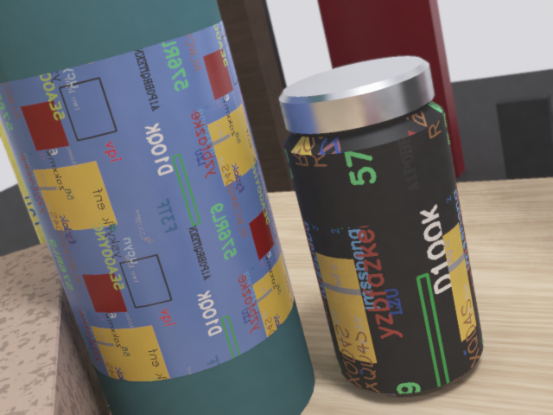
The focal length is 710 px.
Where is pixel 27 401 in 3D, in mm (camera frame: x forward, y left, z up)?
(217, 76, -59)

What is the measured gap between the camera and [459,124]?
3.86 m

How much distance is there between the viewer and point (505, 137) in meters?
2.66

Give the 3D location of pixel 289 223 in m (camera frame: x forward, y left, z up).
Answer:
(0.497, -0.009, -0.011)

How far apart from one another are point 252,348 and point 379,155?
87 mm

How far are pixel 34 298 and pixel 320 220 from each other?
12.8cm

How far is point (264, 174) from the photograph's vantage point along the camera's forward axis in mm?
2245

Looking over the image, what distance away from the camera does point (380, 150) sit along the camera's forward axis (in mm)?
240

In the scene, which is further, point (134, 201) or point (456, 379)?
point (456, 379)

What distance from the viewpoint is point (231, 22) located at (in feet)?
6.83

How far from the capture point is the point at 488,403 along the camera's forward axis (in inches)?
10.41

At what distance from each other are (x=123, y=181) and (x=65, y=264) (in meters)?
0.04

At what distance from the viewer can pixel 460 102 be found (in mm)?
4318

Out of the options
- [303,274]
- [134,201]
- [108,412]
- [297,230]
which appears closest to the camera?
[134,201]

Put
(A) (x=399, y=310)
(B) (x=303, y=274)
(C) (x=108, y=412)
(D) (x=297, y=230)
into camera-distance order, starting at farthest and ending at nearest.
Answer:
(D) (x=297, y=230)
(B) (x=303, y=274)
(C) (x=108, y=412)
(A) (x=399, y=310)

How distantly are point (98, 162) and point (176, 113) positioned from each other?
3.0 cm

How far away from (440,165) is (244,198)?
0.233 feet

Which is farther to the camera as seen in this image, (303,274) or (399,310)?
(303,274)

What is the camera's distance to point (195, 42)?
0.779 ft

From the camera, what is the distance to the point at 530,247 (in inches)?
14.70

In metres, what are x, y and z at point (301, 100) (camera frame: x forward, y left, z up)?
(0.247, -0.009, 0.037)

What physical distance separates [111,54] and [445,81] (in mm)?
2896

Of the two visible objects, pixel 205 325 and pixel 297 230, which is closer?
pixel 205 325
